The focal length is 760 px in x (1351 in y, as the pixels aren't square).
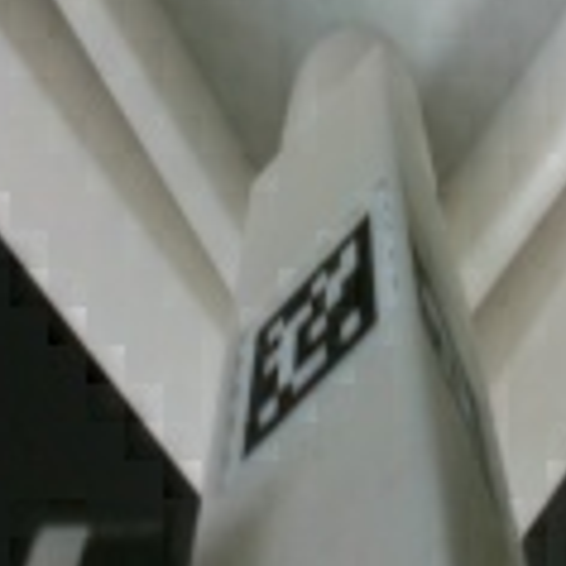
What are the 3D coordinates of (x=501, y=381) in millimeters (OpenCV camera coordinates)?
(47, 12, 162)

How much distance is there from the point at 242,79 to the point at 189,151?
2.7cm

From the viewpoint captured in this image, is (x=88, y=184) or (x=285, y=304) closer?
(x=285, y=304)

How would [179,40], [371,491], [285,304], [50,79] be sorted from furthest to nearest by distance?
[179,40] → [50,79] → [285,304] → [371,491]

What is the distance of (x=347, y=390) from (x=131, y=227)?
83 mm

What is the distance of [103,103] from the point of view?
0.510 ft

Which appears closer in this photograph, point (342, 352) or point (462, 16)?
point (342, 352)

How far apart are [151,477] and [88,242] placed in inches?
2.21

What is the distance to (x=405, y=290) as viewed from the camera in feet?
0.297

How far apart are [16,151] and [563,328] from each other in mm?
114

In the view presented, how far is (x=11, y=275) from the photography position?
0.192 m

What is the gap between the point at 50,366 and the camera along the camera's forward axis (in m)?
0.197

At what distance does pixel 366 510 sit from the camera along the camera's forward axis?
0.071 m

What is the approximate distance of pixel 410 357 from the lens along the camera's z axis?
83 mm

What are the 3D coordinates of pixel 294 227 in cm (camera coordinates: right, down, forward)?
(0.2, -0.4, 10.4)

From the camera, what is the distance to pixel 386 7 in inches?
6.69

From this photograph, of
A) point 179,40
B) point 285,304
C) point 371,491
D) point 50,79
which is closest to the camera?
point 371,491

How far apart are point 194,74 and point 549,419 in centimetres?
9.0

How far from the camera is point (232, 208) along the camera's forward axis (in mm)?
159

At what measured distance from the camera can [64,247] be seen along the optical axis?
0.159 m

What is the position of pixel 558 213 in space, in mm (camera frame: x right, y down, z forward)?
(59, -8, 158)

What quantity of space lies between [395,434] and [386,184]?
1.06 inches

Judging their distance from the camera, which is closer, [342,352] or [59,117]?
[342,352]
